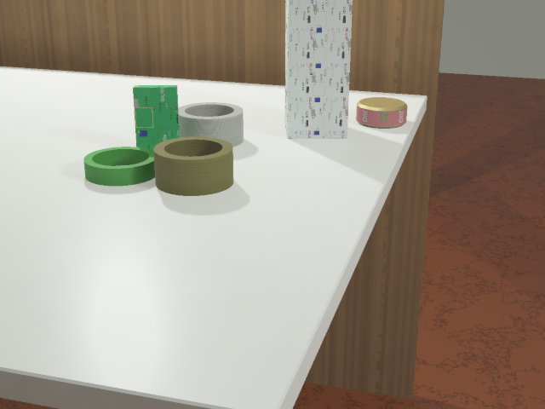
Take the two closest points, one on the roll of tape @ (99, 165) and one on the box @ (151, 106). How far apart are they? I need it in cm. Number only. 4.2
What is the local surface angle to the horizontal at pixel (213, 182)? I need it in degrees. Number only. 90
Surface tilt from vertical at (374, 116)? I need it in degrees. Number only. 0
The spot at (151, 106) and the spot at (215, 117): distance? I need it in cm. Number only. 9.8
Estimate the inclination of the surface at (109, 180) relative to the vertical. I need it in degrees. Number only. 0
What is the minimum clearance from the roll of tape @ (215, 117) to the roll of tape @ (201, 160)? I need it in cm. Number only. 9.2
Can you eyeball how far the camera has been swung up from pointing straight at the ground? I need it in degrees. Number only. 69
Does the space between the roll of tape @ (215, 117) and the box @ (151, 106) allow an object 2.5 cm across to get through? No.
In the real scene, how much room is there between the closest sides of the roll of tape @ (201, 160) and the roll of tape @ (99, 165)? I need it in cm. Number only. 0.8
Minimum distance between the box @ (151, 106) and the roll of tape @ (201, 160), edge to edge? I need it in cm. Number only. 8.0
